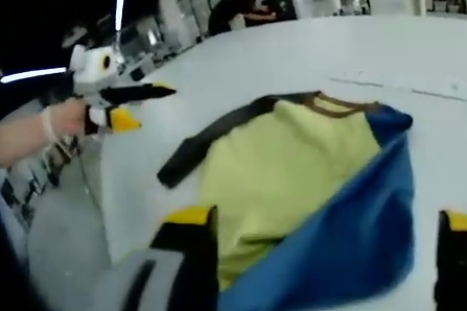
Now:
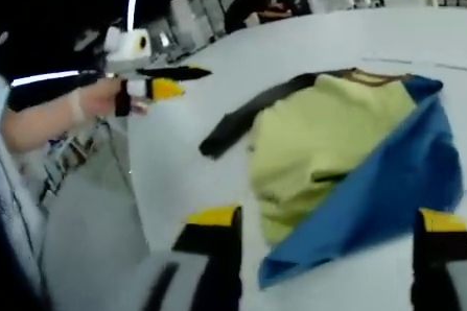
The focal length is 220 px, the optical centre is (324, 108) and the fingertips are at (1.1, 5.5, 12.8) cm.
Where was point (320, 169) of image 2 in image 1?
[248, 233]
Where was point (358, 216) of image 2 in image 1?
[289, 284]
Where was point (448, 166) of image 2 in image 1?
[400, 234]
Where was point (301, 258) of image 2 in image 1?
out of view
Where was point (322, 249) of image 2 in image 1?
out of view
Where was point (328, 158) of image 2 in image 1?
[257, 220]
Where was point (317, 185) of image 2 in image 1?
[246, 248]
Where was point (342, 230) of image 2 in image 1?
[272, 294]
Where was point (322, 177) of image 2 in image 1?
[253, 240]
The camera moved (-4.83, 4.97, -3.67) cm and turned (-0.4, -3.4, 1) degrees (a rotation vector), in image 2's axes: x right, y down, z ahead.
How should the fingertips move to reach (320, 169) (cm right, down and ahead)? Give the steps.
In image 1: (248, 233)
Lens distortion: too large to triangulate
Estimated depth ≈ 20.3 cm
Right of the camera ≈ -0.4 cm
Down from the camera ≈ 5.8 cm
Offset = (right, down, depth) - fingertips = (-0.4, 5.8, 20.3) - (1.1, 5.5, 12.8) = (-1.5, 0.3, 7.5) cm
Between the fingers? no
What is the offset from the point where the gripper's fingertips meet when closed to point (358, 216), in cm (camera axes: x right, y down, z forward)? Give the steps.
In image 1: (289, 284)
Lens distortion: too large to triangulate
Estimated depth ≈ 18.2 cm
Right of the camera ≈ 3.1 cm
Down from the camera ≈ 9.9 cm
Offset = (right, down, depth) - fingertips = (3.1, 9.9, 18.2) - (1.1, 5.5, 12.8) = (2.0, 4.4, 5.4) cm
Between the fingers? no
